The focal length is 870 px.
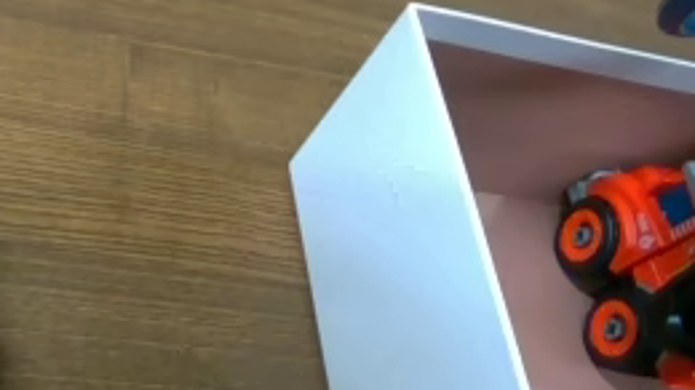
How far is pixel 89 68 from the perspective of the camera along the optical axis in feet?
1.08

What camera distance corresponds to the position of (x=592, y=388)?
36.2 centimetres

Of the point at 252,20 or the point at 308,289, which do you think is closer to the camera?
the point at 308,289

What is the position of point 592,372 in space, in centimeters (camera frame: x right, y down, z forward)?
(9.5, 7.1, 36.6)

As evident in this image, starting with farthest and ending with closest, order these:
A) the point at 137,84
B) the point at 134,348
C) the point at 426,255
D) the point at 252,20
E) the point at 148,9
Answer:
1. the point at 252,20
2. the point at 148,9
3. the point at 137,84
4. the point at 134,348
5. the point at 426,255

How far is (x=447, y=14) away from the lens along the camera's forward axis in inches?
11.25

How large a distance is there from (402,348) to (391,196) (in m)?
0.05

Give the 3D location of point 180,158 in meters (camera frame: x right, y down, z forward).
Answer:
(-0.063, -0.014, 0.326)

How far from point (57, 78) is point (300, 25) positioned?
12.4 centimetres

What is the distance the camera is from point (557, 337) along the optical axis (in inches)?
14.47

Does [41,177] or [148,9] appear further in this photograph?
[148,9]

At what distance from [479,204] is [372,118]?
0.12 metres

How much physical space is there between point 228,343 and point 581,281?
0.16 metres

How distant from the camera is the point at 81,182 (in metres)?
0.30

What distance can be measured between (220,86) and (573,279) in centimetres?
16.7

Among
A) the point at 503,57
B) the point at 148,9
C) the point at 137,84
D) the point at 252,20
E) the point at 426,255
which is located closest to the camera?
the point at 426,255

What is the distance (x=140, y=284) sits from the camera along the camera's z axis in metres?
0.29

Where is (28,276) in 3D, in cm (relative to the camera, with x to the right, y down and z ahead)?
(-10.3, 2.6, 26.8)

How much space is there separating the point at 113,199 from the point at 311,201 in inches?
2.86

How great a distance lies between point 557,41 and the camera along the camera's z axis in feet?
1.02

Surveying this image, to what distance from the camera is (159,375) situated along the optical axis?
0.894 feet

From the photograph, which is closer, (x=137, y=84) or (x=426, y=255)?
(x=426, y=255)

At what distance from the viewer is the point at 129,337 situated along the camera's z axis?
275mm
